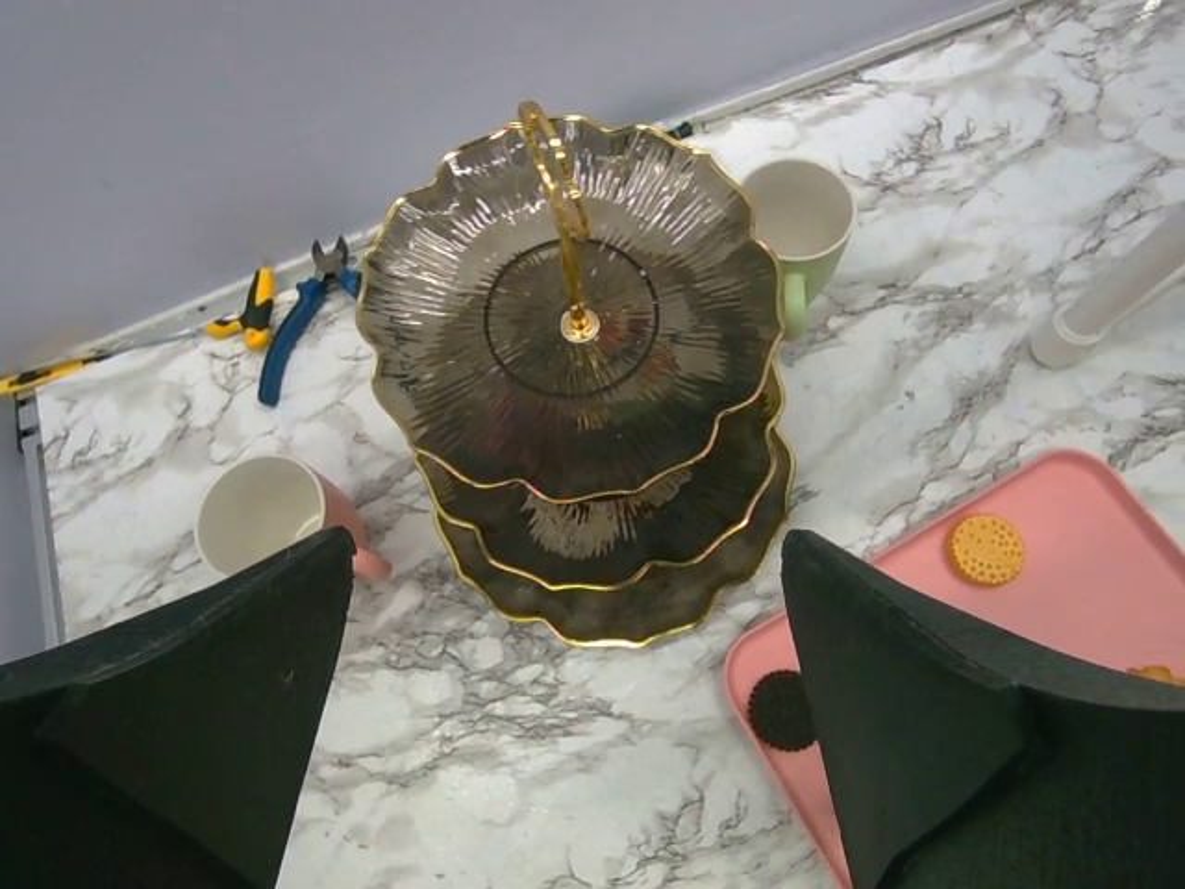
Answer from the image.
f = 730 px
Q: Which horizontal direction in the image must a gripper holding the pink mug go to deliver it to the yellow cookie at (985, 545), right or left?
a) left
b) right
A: b) right
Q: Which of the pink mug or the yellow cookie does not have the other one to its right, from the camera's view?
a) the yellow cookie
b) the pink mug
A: a) the yellow cookie
